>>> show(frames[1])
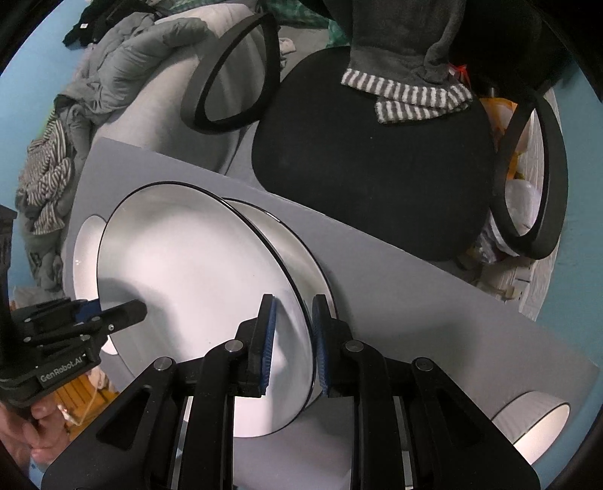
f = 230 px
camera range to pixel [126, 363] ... 134 mm
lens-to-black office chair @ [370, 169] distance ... 346 mm
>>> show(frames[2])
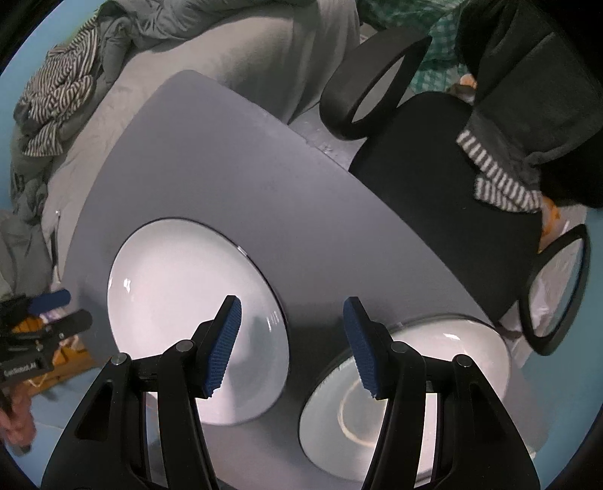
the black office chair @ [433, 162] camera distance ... 329 mm
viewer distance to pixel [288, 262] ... 157 mm
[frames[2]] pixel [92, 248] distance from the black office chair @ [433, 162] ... 511 mm
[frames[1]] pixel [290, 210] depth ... 159 mm
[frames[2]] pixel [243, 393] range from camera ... 142 mm
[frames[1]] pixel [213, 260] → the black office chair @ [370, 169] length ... 303 mm
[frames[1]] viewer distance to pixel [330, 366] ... 70 mm
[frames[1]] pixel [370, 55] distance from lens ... 308 mm
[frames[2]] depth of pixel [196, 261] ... 150 mm
